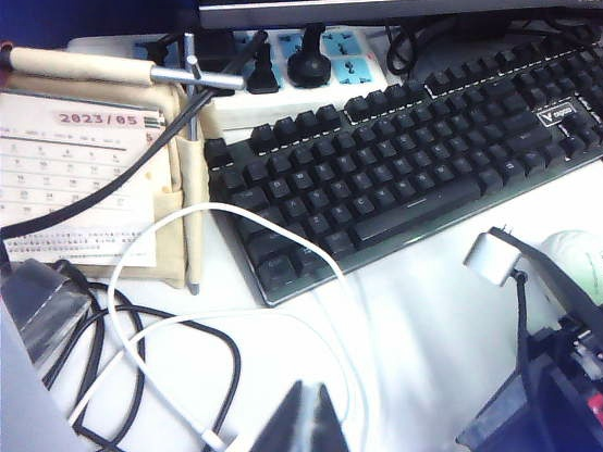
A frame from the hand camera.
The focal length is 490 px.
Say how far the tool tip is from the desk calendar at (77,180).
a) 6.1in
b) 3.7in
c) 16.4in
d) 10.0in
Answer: d)
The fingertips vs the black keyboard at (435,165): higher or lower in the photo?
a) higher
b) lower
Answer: b)
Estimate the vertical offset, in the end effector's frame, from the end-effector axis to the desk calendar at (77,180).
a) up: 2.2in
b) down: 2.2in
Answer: b)
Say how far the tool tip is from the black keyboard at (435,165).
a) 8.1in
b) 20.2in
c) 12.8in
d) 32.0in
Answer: c)
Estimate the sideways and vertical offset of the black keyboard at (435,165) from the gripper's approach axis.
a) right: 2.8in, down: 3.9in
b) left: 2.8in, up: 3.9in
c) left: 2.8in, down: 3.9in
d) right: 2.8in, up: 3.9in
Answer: a)
